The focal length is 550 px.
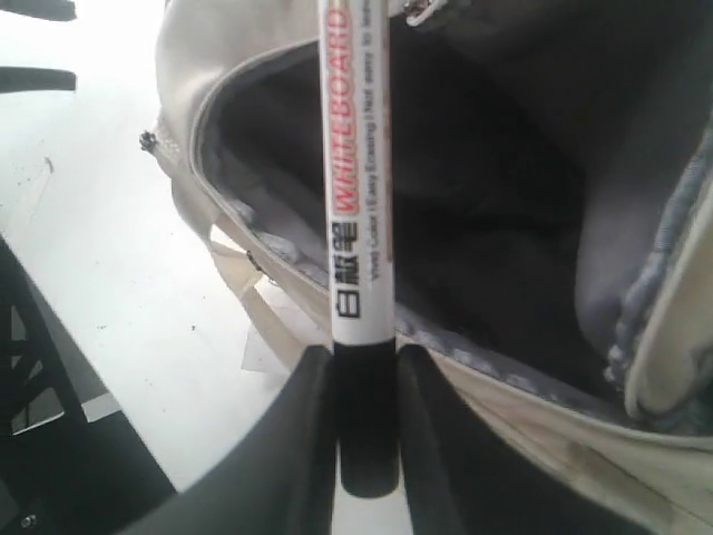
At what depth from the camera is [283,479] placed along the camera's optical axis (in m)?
0.07

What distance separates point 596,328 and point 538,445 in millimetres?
56

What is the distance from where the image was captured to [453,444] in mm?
78

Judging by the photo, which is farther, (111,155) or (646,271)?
(111,155)

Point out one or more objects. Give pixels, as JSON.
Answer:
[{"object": "marker", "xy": [357, 168]}]

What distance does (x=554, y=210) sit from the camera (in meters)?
0.38

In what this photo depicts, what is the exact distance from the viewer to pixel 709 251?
0.19 meters

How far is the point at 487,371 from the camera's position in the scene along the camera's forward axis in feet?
0.72

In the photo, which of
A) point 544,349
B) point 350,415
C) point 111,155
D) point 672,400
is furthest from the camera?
point 111,155

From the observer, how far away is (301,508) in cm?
6.6

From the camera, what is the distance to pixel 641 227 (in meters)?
0.23

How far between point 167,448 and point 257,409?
0.234ft

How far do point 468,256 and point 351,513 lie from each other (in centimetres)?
18.7

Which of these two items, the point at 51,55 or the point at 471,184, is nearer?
the point at 471,184

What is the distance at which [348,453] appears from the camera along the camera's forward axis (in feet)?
0.36

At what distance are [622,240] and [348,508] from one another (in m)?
0.24

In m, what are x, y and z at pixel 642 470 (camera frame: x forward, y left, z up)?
(0.217, -0.113, -0.089)

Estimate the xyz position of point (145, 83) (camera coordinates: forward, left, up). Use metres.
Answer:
(0.495, 0.187, 0.144)
